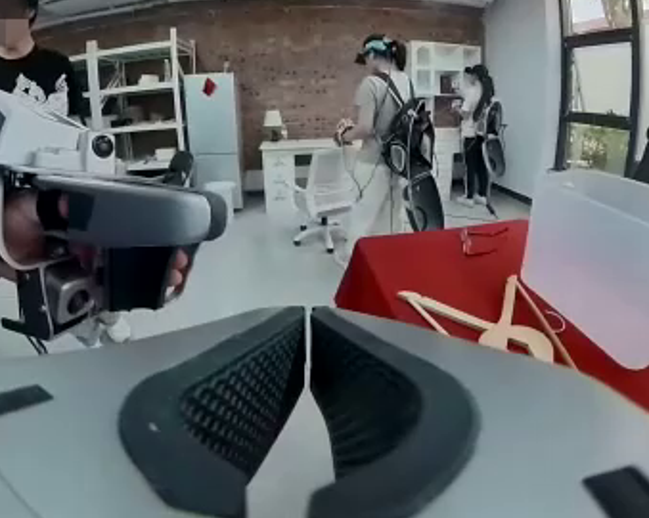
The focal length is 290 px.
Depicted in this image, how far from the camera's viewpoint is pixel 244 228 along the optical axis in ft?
9.170

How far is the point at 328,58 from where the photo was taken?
9.818 ft

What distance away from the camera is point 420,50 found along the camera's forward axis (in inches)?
98.24

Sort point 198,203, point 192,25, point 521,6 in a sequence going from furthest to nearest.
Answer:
point 192,25, point 521,6, point 198,203

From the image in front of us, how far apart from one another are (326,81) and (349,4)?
1.043 meters

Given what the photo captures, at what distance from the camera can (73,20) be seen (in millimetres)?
1932

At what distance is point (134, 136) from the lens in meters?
2.843

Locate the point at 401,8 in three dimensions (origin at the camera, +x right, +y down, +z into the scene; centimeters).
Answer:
(103.8, -305.6, 268.4)

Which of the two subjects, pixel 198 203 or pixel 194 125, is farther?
pixel 194 125

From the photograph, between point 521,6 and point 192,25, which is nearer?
point 521,6

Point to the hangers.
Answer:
[496,325]

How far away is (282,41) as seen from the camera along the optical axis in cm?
282.0

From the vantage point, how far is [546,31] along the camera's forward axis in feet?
6.502

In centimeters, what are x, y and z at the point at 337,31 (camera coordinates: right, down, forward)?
(19.7, -274.1, 281.3)

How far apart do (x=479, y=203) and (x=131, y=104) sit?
418.4cm

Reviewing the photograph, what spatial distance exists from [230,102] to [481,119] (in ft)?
8.796

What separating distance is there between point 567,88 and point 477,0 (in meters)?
1.606

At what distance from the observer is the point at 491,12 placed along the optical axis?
2.539 meters
